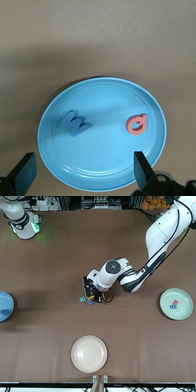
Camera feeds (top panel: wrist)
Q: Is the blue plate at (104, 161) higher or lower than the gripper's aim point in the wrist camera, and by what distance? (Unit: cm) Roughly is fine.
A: down by 7 cm
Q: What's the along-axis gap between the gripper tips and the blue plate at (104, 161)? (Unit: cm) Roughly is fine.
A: 12 cm
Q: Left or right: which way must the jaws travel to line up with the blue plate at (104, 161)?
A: right
